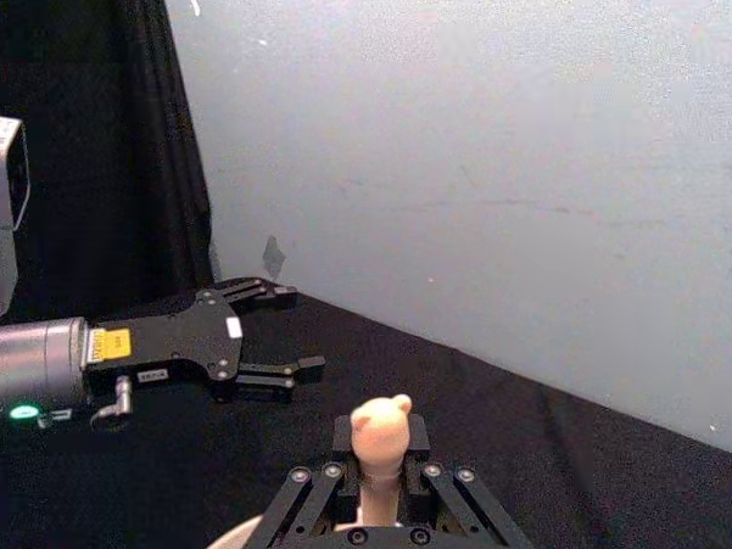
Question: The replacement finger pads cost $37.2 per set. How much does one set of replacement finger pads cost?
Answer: $37.2

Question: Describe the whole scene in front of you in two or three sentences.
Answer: A black cloth covers the work surface, with a plain grey-white panel behind it and a dark curtain at the left. Another robot arm with a black two-fingered gripper reaches in from the left. At the bottom, my own gripper is around a pale object with a rounded, eared top, and part of a light-coloured rounded item shows below it.

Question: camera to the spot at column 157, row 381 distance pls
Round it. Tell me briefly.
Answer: Approximately 31 centimeters.

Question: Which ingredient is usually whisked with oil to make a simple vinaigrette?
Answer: Vinegar

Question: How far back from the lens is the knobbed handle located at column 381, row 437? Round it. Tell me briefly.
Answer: I'd estimate 14 centimeters.

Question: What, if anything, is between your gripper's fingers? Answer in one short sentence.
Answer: A pale, peach-coloured object with a rounded top shaped like an animal's head with small ears.

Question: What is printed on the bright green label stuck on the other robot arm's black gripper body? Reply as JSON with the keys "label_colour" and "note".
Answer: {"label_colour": "yellow-orange", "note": "The label on the black gripper body is yellow-orange, not bright green, and its print is too small to read clearly."}

